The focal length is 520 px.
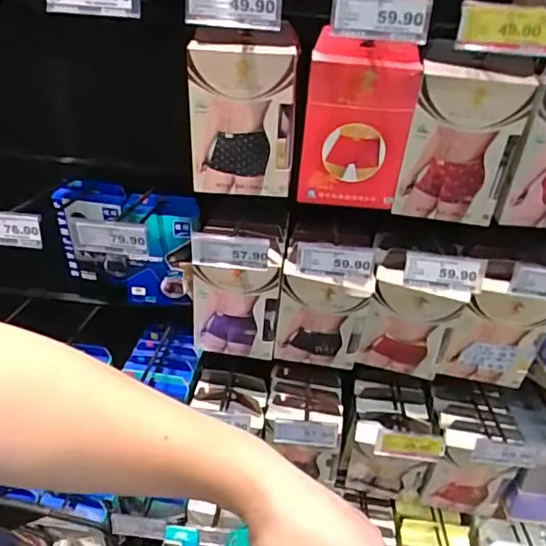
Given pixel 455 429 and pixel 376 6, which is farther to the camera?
pixel 455 429

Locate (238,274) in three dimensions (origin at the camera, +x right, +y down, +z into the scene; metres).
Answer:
(-0.051, 0.003, 0.758)

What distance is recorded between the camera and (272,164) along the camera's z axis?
2.274 feet

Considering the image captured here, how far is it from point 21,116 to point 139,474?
30.32 inches

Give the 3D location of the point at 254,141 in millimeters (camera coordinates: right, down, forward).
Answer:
(-24, -173, 684)

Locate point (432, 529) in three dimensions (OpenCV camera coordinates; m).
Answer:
(0.302, 0.486, 0.990)

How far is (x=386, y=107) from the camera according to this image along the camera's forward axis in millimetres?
632

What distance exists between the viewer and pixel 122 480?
1.068ft

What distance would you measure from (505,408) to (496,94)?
58.0 centimetres

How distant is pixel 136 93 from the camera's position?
0.844m

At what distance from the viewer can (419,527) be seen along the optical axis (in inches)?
39.01

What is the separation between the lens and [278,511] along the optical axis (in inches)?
12.91

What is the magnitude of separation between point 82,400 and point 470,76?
55.2 cm

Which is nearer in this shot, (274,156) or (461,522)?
(274,156)

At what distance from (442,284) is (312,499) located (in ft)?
1.291

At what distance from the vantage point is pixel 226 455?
0.336 m

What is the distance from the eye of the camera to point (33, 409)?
1.001 ft

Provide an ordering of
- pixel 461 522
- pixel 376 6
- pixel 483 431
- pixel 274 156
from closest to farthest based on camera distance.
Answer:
pixel 376 6 → pixel 274 156 → pixel 483 431 → pixel 461 522

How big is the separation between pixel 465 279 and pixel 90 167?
64.5 cm

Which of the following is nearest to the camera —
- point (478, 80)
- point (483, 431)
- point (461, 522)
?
point (478, 80)

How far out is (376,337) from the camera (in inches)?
31.48

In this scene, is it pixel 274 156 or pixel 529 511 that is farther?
pixel 529 511

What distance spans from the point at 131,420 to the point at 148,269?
609mm
